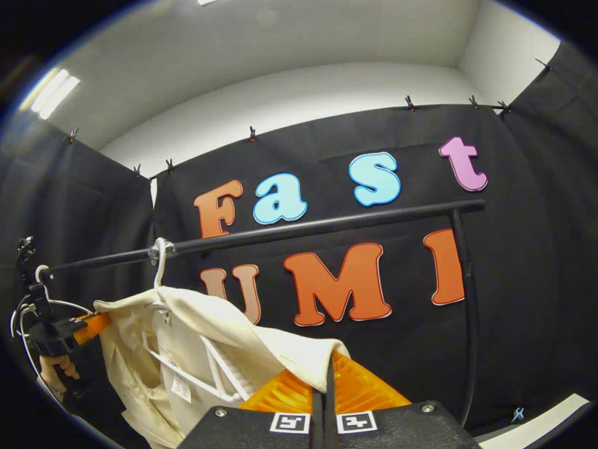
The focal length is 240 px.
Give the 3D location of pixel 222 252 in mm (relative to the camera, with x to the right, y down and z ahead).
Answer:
(-361, 140, 1031)

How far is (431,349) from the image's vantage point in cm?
67.2

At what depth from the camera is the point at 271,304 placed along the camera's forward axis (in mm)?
894

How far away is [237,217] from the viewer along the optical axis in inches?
42.06

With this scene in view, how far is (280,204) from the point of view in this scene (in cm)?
103.4

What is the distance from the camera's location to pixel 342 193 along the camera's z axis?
0.967 meters

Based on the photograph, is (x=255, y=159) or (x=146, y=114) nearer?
(x=255, y=159)

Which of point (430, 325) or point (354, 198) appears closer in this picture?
point (430, 325)

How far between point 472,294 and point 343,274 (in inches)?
24.04

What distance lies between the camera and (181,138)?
1.698m

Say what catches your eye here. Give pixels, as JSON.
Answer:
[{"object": "pale floor strip", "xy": [531, 428]}]

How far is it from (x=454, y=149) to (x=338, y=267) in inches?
33.06

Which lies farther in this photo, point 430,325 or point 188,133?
point 188,133

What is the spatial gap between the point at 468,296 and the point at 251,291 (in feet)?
2.775

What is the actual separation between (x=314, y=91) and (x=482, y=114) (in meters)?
1.392

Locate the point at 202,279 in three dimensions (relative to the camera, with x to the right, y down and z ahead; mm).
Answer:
(-478, 296, 1035)

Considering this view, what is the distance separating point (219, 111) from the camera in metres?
1.774

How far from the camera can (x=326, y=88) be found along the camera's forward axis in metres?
1.714
